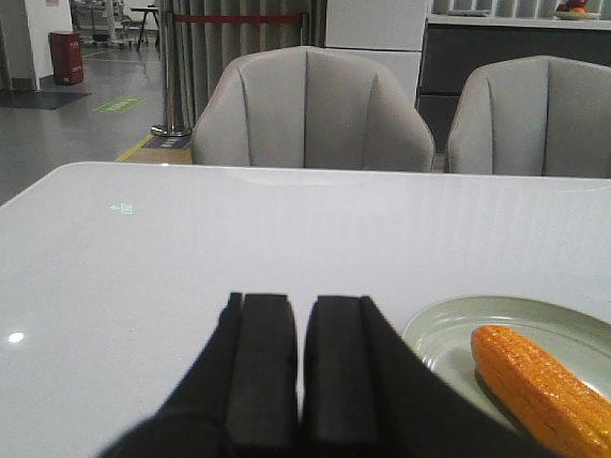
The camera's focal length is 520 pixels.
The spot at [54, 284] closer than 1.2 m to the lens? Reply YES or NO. YES
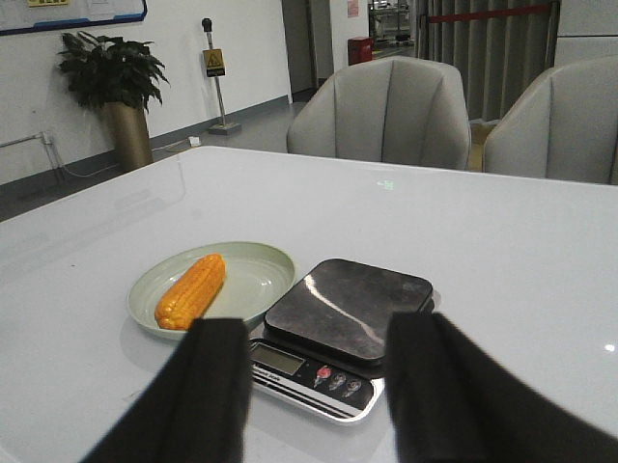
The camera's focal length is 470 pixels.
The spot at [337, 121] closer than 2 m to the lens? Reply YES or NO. YES
